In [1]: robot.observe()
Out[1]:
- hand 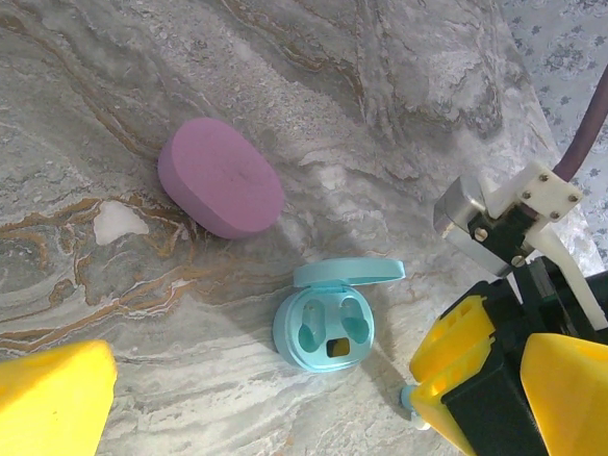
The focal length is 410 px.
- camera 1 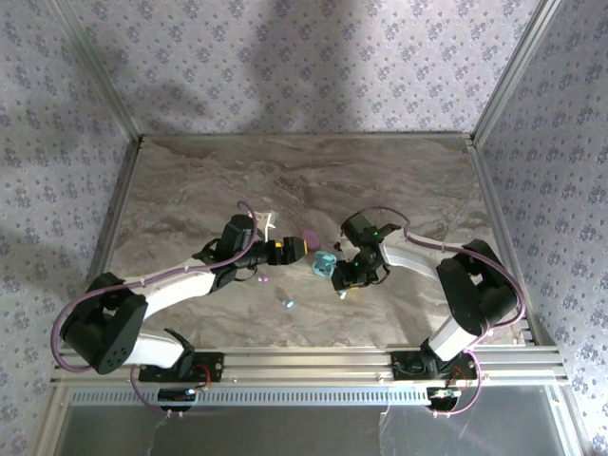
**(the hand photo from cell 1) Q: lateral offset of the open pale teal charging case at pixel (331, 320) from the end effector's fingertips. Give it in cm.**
Just about 0.8 cm to the right.

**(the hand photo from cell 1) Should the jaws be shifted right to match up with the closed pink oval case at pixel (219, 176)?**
No.

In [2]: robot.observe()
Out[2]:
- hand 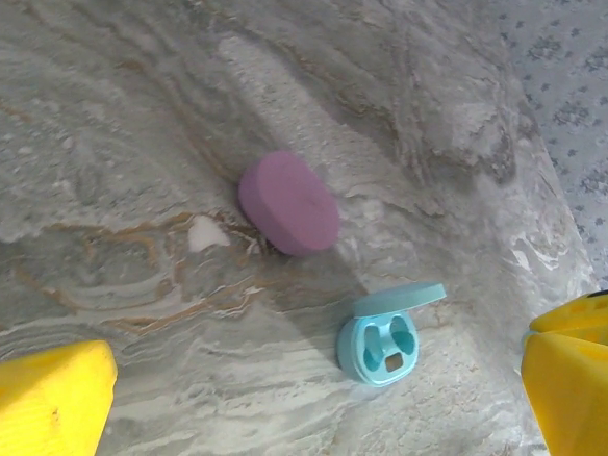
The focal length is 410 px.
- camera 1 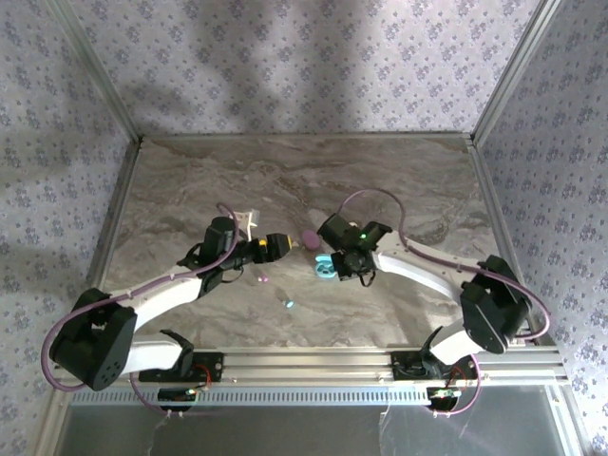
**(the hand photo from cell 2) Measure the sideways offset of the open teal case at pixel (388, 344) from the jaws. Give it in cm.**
Should be 4.2 cm to the right.

